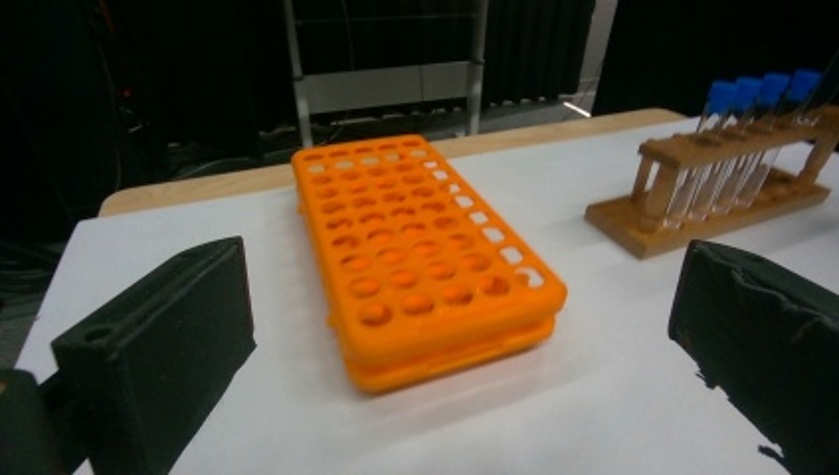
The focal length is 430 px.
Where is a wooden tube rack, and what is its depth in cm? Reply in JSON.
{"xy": [628, 216], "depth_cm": 36.0}
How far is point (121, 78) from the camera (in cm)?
167.3
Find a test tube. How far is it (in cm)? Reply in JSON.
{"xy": [721, 94], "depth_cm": 29.8}
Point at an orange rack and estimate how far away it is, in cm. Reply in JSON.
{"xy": [446, 295], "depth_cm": 23.5}
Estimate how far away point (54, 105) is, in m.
1.086
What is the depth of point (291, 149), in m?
2.022
